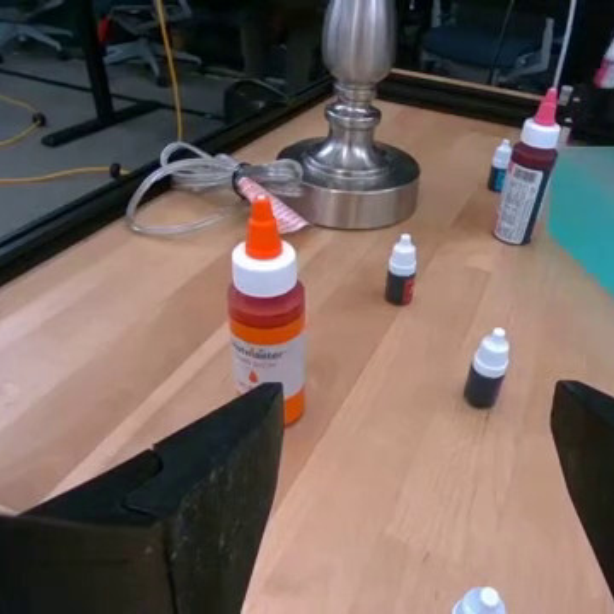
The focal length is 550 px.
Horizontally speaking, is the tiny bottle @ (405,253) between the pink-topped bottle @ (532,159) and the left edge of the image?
yes
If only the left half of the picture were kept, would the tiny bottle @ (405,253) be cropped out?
yes
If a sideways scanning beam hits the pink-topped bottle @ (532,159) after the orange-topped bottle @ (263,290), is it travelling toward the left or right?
right
